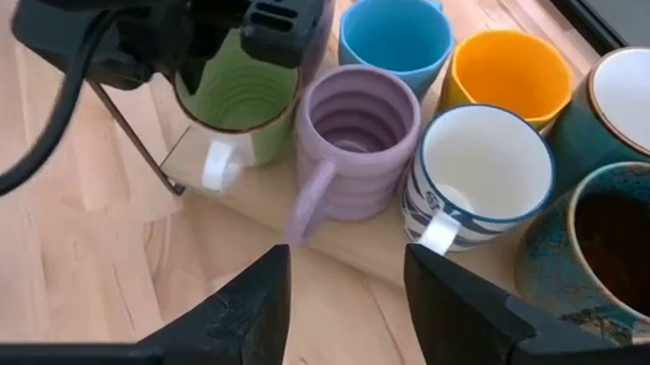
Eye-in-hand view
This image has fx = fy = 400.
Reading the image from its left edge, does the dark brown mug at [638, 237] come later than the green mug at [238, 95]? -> Yes
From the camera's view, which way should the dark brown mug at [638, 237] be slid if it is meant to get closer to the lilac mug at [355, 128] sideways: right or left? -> Left
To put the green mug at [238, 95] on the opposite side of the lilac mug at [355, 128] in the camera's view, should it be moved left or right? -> Right
